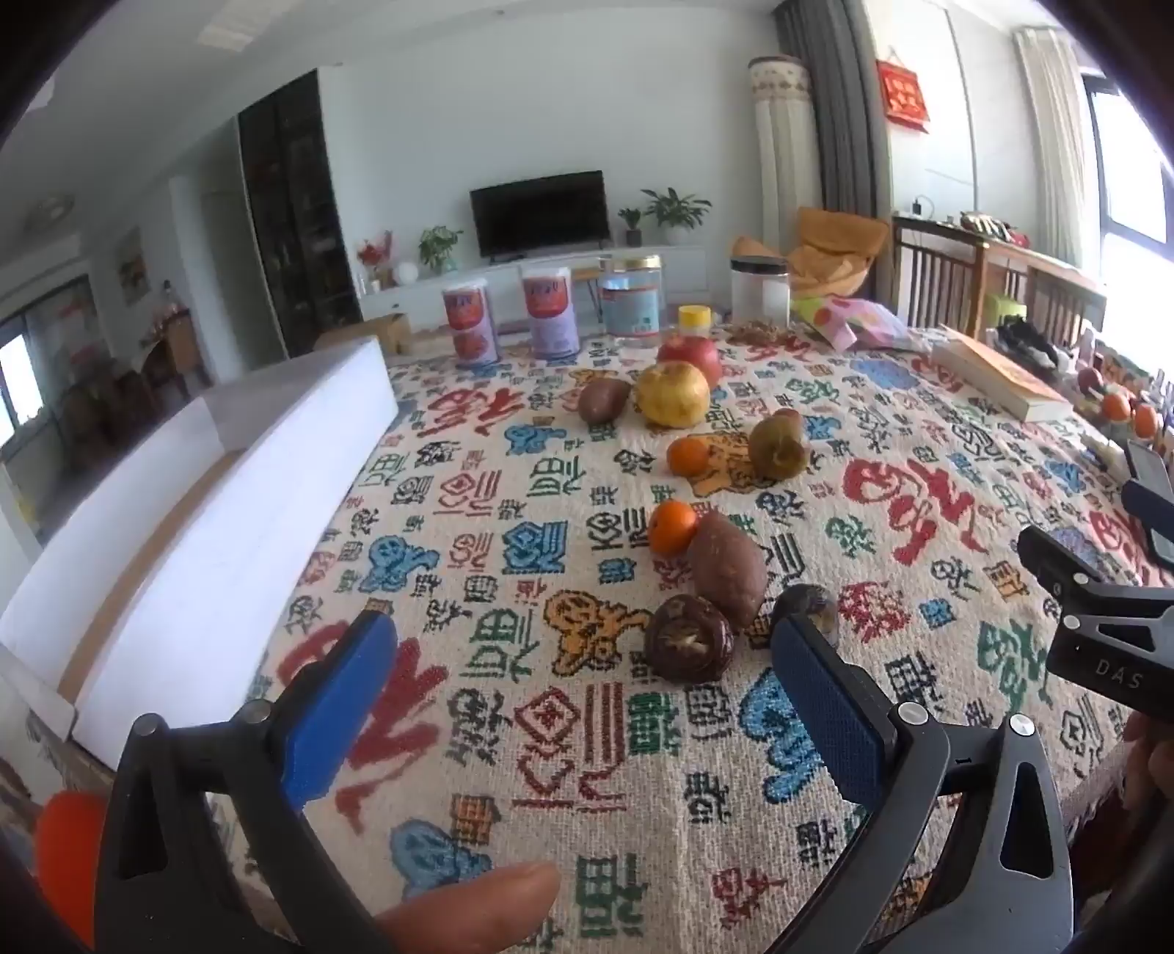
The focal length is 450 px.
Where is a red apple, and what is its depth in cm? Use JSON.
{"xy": [690, 349], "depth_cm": 41.8}
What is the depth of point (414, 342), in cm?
257.3
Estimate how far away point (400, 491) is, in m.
0.37
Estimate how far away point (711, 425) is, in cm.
39.1
